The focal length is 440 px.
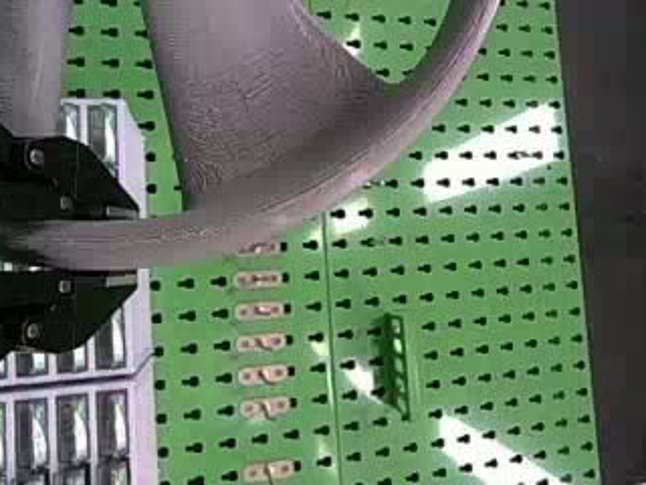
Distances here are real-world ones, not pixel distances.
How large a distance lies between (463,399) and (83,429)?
57.1 centimetres

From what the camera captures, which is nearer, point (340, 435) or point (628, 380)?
point (340, 435)

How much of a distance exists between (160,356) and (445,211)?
0.523m

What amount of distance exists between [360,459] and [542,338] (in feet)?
1.263

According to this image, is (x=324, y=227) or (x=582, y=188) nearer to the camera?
(x=324, y=227)

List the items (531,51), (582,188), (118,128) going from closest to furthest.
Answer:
(118,128) → (531,51) → (582,188)

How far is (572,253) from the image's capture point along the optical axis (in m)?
0.809

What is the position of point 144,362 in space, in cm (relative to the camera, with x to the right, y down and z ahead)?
(-23.5, 15.8, 56.4)

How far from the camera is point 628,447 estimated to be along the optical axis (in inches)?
34.52

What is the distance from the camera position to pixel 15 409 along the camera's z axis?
455 millimetres

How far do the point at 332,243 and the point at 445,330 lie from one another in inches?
9.58

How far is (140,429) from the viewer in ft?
1.679

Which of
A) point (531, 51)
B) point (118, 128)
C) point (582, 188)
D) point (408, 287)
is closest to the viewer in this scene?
point (118, 128)

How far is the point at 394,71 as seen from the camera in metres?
0.758

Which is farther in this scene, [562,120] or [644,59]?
[644,59]

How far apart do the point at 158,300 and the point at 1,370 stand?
0.710 ft

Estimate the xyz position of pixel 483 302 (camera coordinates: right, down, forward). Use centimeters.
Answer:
(27.8, 10.3, 76.1)

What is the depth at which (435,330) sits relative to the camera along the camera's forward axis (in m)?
0.736

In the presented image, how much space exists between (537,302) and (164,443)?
664mm

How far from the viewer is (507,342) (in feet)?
2.516

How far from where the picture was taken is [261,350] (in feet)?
2.194

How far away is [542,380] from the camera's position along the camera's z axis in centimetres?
77.3

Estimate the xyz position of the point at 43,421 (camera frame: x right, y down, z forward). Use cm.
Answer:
(-30.3, 19.4, 45.8)
